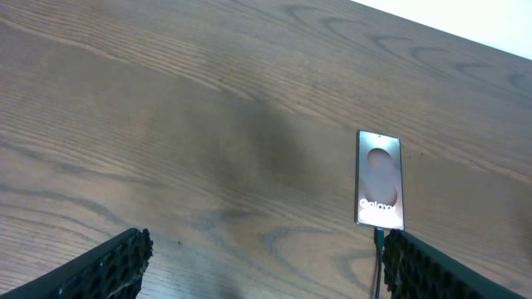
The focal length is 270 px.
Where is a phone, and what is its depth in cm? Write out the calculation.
Location: (379, 204)
Endpoints: (379, 134), (379, 227)
Apparent size = 227 − 134 = 93 px
Real size ≈ 15.8 cm
Depth = focal length × real size / apparent size = 270 × 15.8 / 93 = 45.9 cm
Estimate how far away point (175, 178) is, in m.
0.388
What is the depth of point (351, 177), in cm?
43.6
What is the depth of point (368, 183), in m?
0.433
